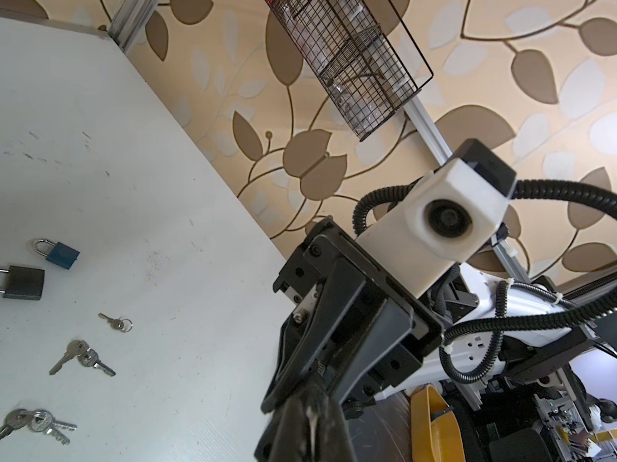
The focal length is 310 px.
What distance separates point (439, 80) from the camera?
58.8 cm, roughly.
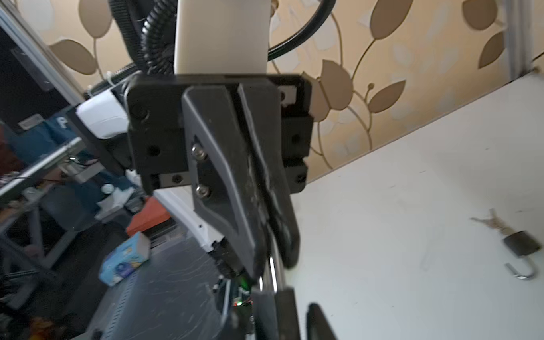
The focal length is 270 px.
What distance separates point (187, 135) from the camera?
13.0 cm, roughly.
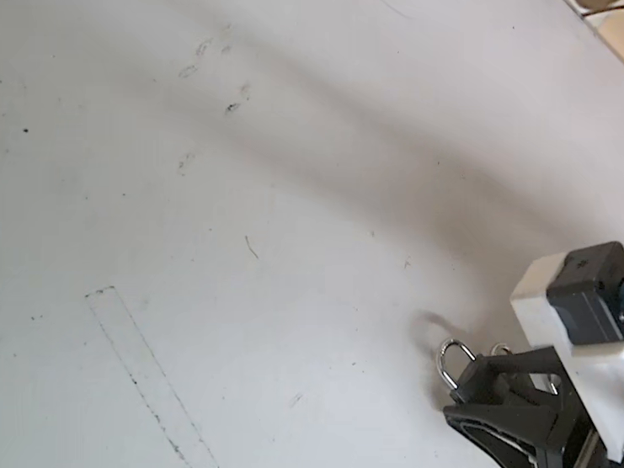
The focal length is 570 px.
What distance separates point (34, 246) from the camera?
26.8 cm, roughly.
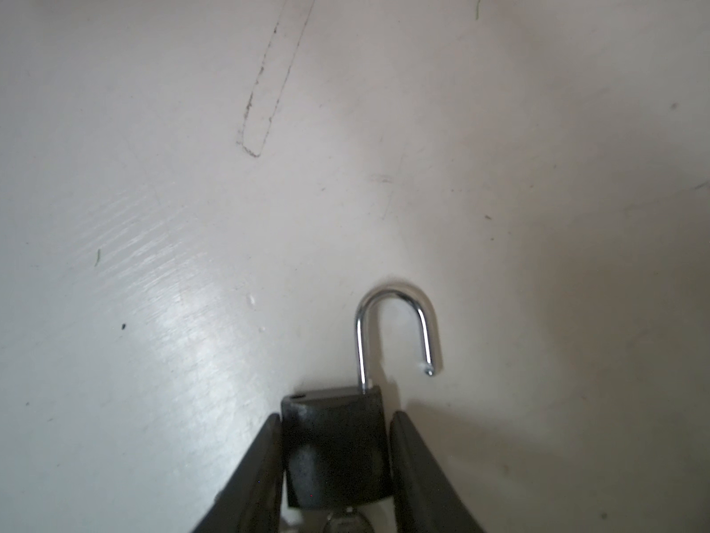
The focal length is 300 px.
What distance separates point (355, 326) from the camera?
10.5 cm, roughly.
